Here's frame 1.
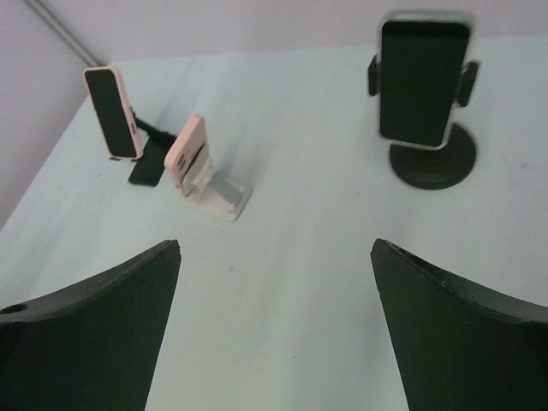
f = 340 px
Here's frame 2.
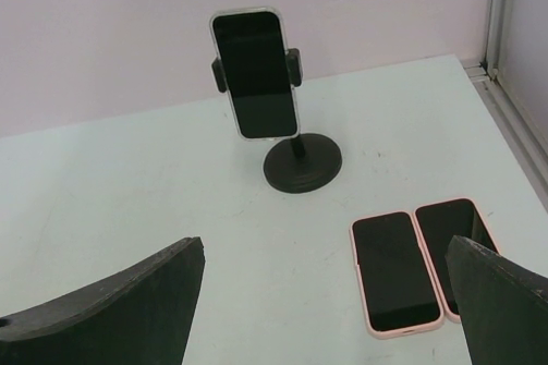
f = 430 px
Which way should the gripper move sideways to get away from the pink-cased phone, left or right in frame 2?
left

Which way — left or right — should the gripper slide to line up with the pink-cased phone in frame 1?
left

